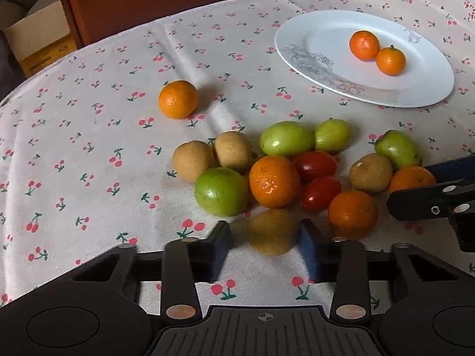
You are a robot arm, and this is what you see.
<question>To drop the white plate at pixel (312, 42) out of the shot soonest, which way should the camera pan, right or left?
a) right
b) left</question>
<answer>b</answer>
<question>Which side of the image has the cloth at pixel (79, 175) in it, left or right?
a) right
b) left</question>
<answer>b</answer>
